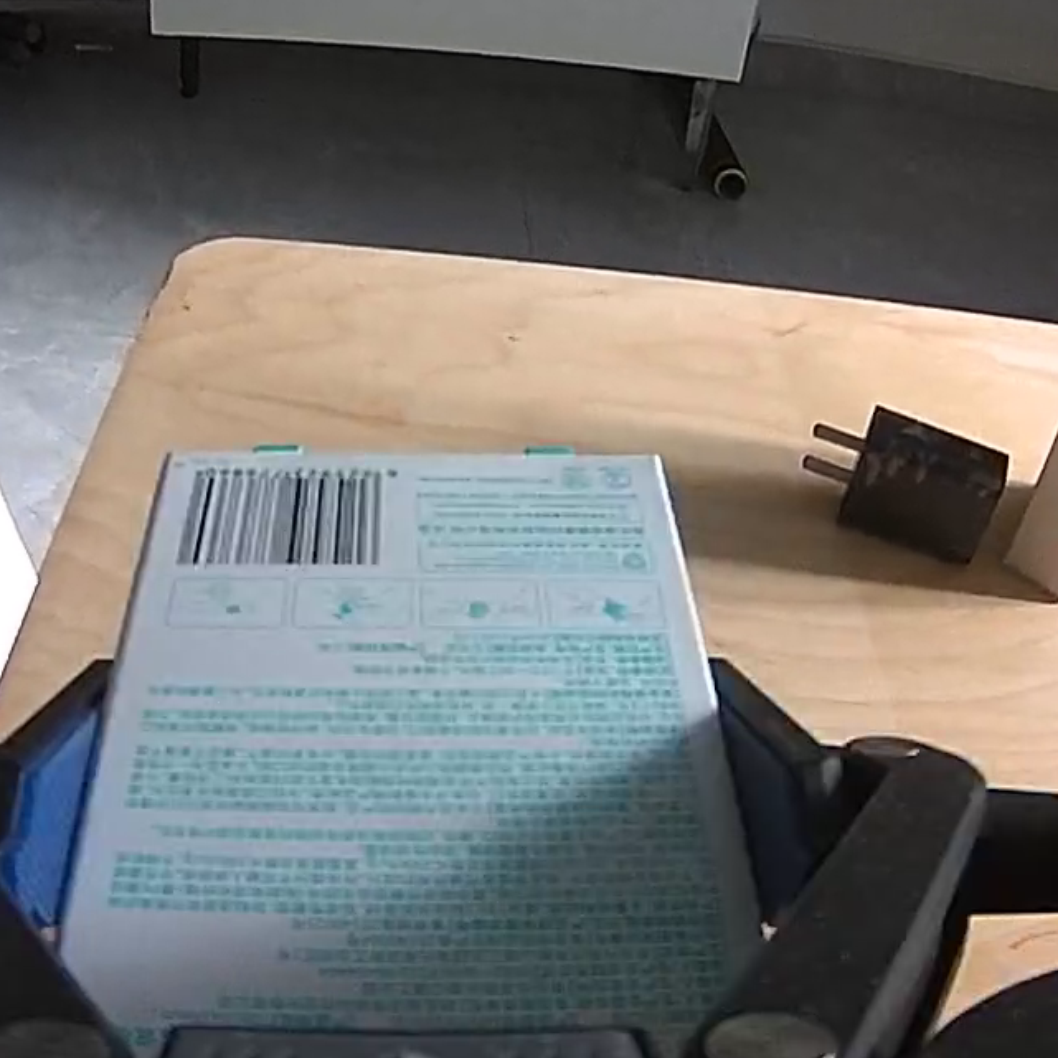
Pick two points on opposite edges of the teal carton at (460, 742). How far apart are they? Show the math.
True size ~ 6.5 cm
Edges: (96, 742), (722, 742)
Size in the image = 722 - 96 = 626 px
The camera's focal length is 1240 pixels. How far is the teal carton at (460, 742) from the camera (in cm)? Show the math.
Distance = focal length * true size / size in the image = 1240 * 6.5 / 626 = 12.9 cm
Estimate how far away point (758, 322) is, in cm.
43.7
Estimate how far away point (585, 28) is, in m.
1.146
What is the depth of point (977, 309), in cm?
120.2
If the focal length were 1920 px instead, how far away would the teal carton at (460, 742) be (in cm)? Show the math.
Distance = focal length * true size / size in the image = 1920 * 6.5 / 626 = 19.9 cm
